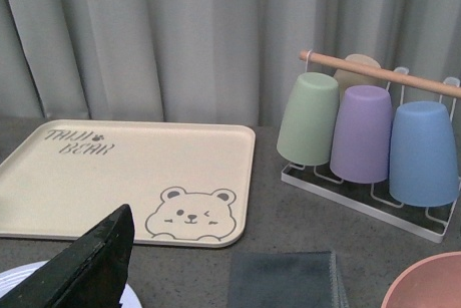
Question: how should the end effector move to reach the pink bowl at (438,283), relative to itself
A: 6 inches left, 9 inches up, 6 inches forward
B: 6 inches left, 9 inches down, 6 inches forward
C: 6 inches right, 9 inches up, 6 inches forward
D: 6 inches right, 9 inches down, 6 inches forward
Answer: D

